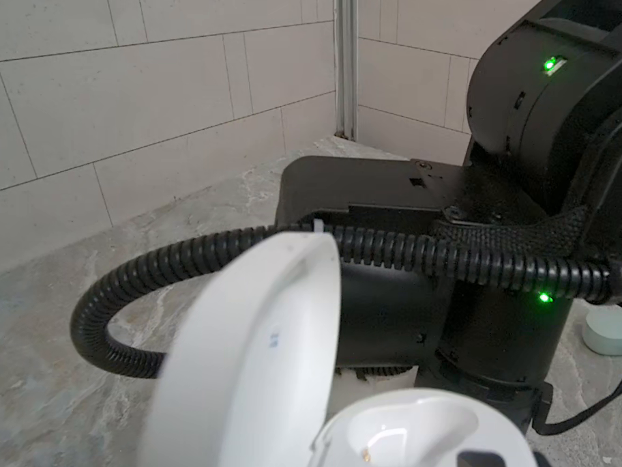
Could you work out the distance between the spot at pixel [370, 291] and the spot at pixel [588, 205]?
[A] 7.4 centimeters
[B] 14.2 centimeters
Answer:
[A] 7.4 centimeters
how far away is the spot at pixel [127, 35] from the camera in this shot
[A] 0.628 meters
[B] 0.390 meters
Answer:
[A] 0.628 meters
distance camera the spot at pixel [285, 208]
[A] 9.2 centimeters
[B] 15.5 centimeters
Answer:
[B] 15.5 centimeters
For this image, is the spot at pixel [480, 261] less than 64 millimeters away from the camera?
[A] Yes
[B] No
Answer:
[B] No
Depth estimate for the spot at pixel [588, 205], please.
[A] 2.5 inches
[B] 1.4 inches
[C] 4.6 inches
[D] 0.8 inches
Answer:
[C] 4.6 inches
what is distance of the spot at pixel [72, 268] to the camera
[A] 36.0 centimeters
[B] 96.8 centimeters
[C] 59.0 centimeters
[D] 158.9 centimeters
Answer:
[C] 59.0 centimeters
